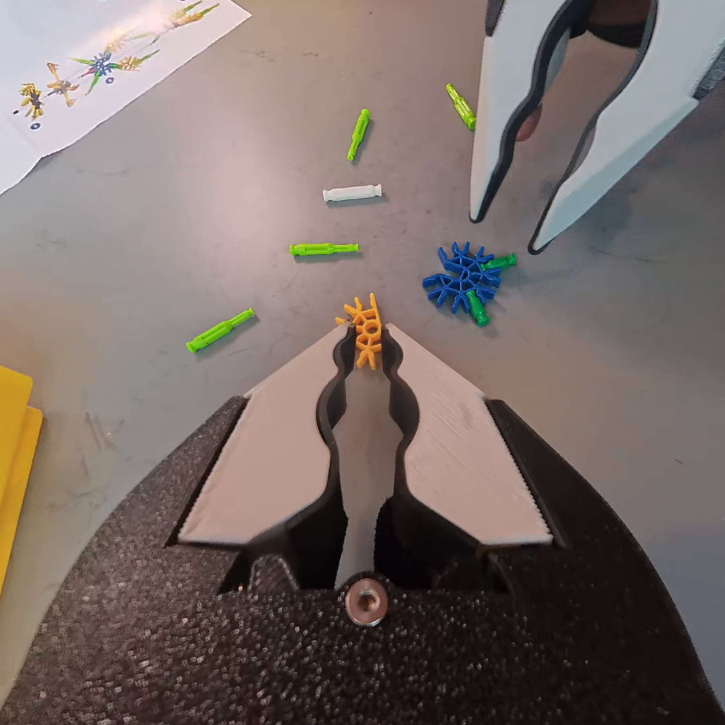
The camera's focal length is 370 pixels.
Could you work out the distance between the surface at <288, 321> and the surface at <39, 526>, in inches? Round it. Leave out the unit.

6

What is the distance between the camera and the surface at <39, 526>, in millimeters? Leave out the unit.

172

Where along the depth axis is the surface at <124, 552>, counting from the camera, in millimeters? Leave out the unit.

63

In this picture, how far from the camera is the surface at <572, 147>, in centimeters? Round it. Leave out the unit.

20

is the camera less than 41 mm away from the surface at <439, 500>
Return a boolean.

False

